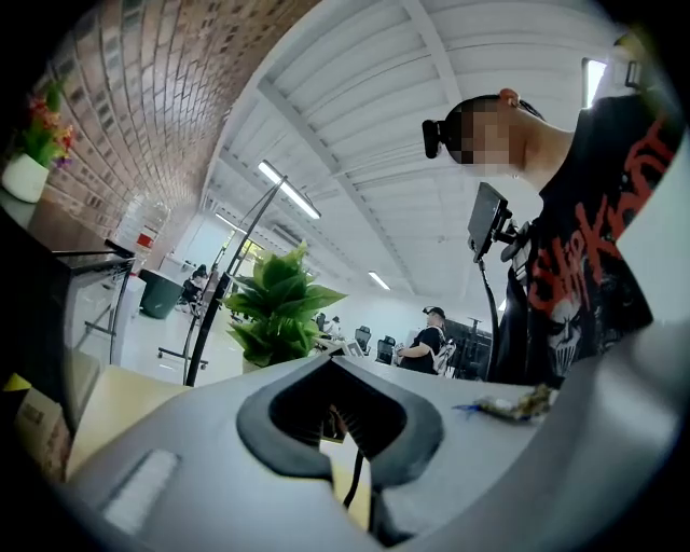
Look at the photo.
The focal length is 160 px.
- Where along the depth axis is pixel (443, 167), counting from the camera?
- approximately 141 centimeters
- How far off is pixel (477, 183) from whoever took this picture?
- approximately 136 centimeters
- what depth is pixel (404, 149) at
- approximately 138 centimeters
